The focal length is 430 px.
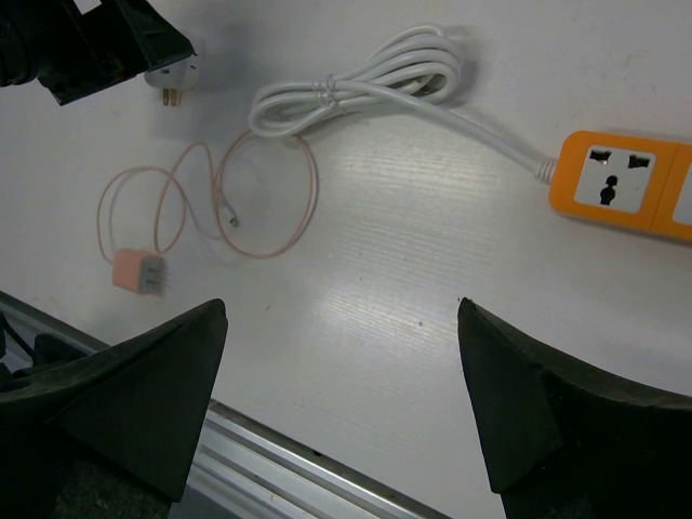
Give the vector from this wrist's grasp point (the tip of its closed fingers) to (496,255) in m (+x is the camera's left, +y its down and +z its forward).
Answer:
(-0.105, -0.020, 0.149)

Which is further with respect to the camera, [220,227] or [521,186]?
[220,227]

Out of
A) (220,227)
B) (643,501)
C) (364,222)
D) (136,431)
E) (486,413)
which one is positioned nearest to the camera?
(643,501)

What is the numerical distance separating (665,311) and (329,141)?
0.269 meters

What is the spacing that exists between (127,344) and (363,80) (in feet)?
0.865

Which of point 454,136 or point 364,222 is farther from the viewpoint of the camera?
point 364,222

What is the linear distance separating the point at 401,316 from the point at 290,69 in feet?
0.778

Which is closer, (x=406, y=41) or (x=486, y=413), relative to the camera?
(x=486, y=413)

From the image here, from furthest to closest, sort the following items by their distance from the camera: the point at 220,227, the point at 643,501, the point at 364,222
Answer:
the point at 220,227, the point at 364,222, the point at 643,501

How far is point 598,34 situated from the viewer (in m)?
0.267

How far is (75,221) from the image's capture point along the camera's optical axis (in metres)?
0.535

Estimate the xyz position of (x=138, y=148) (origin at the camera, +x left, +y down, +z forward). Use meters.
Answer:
(0.242, -0.122, 0.474)

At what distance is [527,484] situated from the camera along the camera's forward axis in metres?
0.086

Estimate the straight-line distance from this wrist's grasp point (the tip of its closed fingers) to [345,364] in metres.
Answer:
0.220

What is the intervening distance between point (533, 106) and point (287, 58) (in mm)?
217

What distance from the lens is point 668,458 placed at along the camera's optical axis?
51 millimetres

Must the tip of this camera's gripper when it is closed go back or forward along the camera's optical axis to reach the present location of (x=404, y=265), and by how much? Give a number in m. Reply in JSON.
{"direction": "forward", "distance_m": 0.181}

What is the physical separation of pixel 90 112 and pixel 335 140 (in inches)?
14.02

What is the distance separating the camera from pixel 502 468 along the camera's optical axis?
10.1cm

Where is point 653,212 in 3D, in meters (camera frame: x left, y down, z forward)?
(-0.164, -0.025, 0.230)

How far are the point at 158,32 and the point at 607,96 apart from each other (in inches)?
13.53

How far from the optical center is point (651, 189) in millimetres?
230

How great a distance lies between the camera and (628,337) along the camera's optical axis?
10.33 inches

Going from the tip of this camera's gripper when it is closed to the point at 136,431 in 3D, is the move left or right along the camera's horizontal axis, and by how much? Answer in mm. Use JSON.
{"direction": "left", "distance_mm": 41}

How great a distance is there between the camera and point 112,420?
0.268 feet

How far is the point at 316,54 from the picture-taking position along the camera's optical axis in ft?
1.193

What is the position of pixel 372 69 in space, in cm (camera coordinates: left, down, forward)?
(-1.3, -13.5, 30.4)
